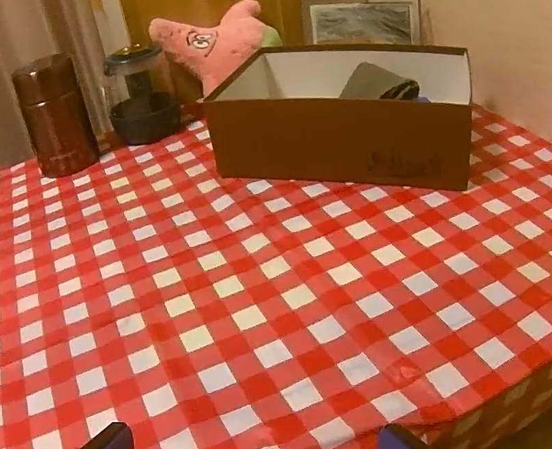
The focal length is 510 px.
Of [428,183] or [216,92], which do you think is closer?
[428,183]

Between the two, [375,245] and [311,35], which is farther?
[311,35]

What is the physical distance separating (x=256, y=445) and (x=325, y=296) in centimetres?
17.9

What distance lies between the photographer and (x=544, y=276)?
46.8 centimetres

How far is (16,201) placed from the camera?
76.5 cm

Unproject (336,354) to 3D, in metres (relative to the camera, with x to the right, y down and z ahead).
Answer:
(0.053, 0.110, 0.429)

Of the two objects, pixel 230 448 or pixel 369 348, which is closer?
pixel 230 448

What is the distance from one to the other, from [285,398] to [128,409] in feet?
0.44

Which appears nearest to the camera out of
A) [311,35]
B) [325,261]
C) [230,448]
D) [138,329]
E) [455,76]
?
[230,448]

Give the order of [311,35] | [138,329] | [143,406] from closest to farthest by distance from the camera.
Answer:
[143,406]
[138,329]
[311,35]

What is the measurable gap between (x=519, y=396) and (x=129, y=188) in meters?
0.59

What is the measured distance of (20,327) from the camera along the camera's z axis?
1.665ft

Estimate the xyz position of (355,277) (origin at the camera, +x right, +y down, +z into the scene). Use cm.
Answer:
(8.0, 5.2, 50.8)

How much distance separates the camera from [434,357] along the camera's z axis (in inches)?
16.11

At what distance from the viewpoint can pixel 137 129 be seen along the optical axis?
0.84m

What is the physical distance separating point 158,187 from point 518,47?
58.6cm

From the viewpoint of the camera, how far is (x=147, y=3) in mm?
860

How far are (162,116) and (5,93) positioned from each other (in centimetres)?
106.7

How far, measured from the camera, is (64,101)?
765 mm

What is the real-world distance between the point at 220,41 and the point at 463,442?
28.93 inches

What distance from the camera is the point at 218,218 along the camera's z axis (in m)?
0.64

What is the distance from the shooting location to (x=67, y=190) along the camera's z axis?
0.77 meters

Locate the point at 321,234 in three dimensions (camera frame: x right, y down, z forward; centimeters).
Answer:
(5.1, 1.1, 57.6)
